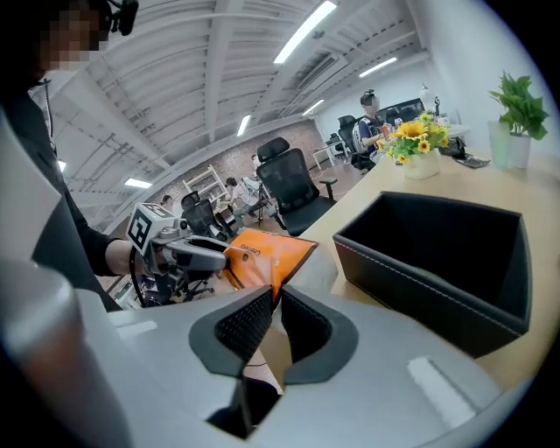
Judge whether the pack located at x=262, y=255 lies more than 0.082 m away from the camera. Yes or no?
yes
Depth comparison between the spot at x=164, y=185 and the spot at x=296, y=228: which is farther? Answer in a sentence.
I'd go with the spot at x=164, y=185.
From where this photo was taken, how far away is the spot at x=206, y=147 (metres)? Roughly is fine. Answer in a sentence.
The camera is 3.6 m from the spot at x=206, y=147.
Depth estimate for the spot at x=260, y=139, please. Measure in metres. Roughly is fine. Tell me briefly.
About 4.4 m.
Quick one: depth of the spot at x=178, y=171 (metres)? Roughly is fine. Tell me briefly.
3.5 m from the camera.
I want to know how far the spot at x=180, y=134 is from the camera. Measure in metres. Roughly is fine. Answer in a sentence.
The spot at x=180, y=134 sits about 2.6 m away.
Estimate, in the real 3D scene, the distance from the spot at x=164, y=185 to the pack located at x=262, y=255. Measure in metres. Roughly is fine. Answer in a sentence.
I'd say 5.1 m.
